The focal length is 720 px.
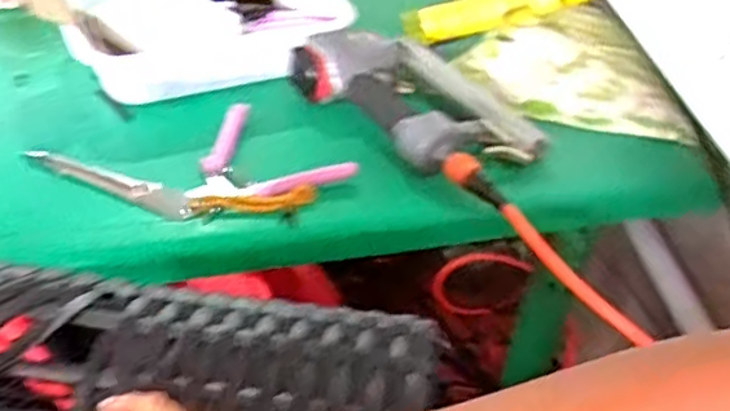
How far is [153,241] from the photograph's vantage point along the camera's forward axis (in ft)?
1.974

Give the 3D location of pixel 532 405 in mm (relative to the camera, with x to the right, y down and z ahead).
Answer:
(68, 82, 295)

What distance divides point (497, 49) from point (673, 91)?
7.43 inches

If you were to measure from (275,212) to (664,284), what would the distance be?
1.420 feet

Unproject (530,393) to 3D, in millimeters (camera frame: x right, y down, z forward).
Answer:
(69, 79, 302)

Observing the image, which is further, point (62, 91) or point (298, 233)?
point (62, 91)

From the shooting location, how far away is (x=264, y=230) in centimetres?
61.7

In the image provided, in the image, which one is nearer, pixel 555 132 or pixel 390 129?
pixel 390 129

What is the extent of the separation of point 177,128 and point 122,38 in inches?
4.82

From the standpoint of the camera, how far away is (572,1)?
859 mm

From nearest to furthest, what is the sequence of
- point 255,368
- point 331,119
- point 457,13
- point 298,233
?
point 255,368, point 298,233, point 331,119, point 457,13

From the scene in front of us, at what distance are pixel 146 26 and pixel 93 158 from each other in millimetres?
169

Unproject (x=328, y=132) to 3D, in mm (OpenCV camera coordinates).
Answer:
(-36, -70, 696)

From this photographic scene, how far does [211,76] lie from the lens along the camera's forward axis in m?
0.737

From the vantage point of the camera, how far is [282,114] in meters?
0.715

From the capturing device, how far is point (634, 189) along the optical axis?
0.715 meters

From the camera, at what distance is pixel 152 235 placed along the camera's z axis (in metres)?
0.603

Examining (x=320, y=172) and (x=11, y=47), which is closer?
(x=320, y=172)

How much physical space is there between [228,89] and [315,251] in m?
0.217

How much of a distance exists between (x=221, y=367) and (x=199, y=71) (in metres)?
0.442

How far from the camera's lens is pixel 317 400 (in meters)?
0.352

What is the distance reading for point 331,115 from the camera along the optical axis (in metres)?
0.707

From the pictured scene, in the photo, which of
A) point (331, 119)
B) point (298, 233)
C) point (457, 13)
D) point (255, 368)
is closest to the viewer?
point (255, 368)
